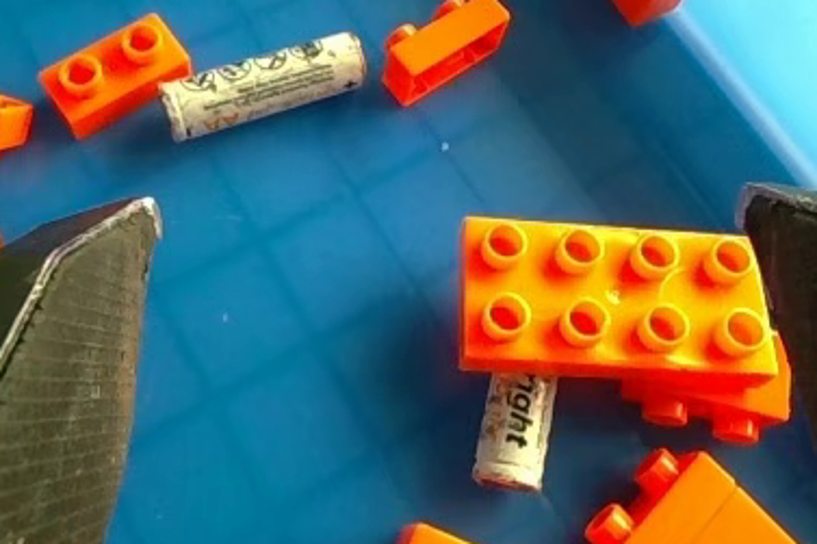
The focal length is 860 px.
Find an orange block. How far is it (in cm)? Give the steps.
Location: (462, 33)
Edge pixels: (384, 78), (502, 6)
Span in the image = sqrt((502 - 384)**2 + (78 - 6)**2) = 138 px
Real span ~ 3.3 cm
Depth = focal length * real span / span in the image = 860 * 3.3 / 138 = 20.6 cm
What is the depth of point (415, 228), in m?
0.189
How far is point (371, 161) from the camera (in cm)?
19.5
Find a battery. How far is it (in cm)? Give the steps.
Location: (271, 83)
Edge pixels: (168, 113), (363, 55)
Span in the image = sqrt((363 - 168)**2 + (113 - 55)**2) = 203 px
Real span ~ 4.5 cm
Depth = focal length * real span / span in the image = 860 * 4.5 / 203 = 19.1 cm
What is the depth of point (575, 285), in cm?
16.4
